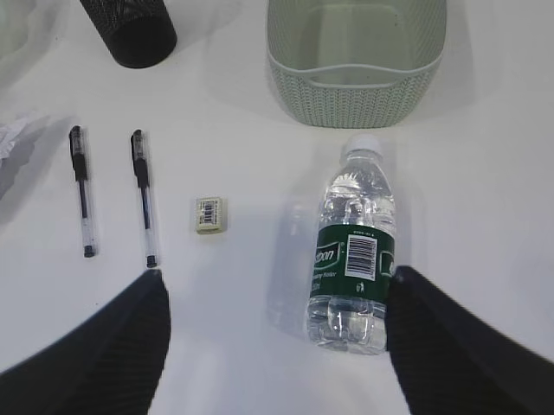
Q: quick check: the bottle at pixel (354, 251) left or right of the tool tip
A: right
Q: If we only count the gripper's forward direction, how far is the bottle at pixel (354, 251) from the fingertips? No need to be exact. Say it as you would aloud.
A: six inches
